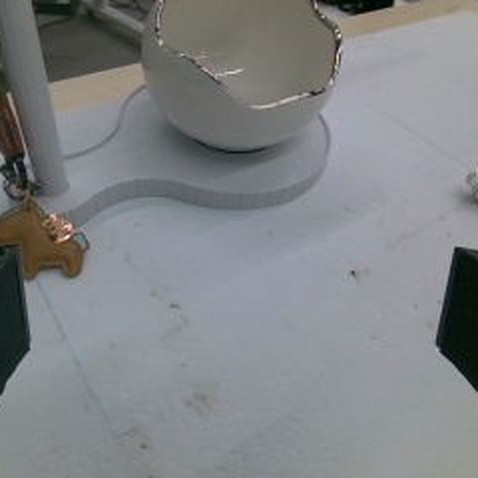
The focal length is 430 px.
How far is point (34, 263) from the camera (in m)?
0.251
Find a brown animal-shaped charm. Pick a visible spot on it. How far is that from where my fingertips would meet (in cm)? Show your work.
Where the fingertips would meet: pixel (226, 267), depth ≈ 11.4 cm
Brown animal-shaped charm: pixel (38, 243), depth ≈ 25.3 cm
Ahead = object depth − fingertip depth = 25.3 − 11.4 = 13.9 cm
Right of the fingertips ≈ -9.8 cm
Down from the fingertips ≈ -0.5 cm
Distance = √(ahead² + right² + down²) = √(13.9² + (-9.8)² + (-0.5)²) = 17.0 cm
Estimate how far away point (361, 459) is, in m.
0.198
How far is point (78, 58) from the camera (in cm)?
173.7
